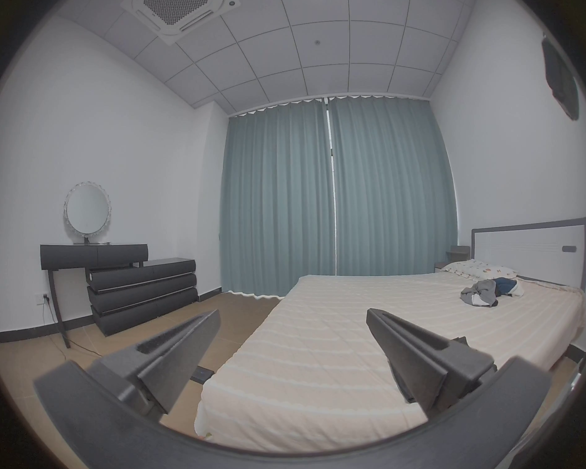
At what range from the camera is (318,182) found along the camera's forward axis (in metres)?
1.973

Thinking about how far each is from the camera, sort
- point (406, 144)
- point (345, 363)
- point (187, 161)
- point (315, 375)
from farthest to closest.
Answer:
point (187, 161)
point (406, 144)
point (345, 363)
point (315, 375)

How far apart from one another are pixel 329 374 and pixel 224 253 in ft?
7.250

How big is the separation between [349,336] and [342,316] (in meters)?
0.175

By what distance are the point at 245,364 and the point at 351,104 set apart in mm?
2922

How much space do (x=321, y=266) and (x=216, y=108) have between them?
2.827 meters

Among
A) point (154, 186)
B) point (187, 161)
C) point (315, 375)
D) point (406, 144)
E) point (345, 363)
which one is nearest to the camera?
point (315, 375)

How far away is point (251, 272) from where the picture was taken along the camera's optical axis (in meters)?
2.160

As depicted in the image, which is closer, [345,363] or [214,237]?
[345,363]

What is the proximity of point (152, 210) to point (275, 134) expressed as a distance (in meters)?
1.942

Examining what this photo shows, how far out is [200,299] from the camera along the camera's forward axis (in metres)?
1.817

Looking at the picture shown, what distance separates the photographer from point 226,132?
2319 millimetres

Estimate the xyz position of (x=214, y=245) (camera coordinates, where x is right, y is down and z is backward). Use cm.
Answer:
(-112.4, 15.9, -215.8)

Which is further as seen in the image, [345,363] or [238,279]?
[238,279]

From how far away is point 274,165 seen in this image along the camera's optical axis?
211.7 cm

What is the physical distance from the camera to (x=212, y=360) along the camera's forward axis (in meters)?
0.835

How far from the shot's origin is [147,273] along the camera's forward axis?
118.9 cm

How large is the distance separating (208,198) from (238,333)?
5.649 feet

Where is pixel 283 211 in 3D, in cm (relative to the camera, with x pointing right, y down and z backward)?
(-12.0, -30.0, -206.0)

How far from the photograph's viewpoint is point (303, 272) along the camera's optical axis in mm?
1994

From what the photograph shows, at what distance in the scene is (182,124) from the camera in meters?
1.797

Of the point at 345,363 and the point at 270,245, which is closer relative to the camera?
the point at 345,363

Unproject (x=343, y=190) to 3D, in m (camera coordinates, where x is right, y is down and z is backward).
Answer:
(0.619, -0.544, -1.904)
